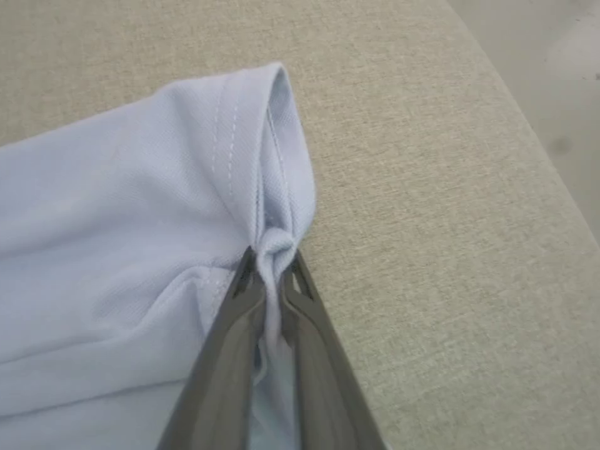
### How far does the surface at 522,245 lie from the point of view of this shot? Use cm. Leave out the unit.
15.9

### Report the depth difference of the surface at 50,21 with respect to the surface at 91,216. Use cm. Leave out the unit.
3.9

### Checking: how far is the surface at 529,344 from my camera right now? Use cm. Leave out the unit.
14.5

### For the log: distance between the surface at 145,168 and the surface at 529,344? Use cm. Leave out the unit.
17.8

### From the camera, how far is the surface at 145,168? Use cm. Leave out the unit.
11.2

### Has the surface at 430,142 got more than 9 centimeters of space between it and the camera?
yep

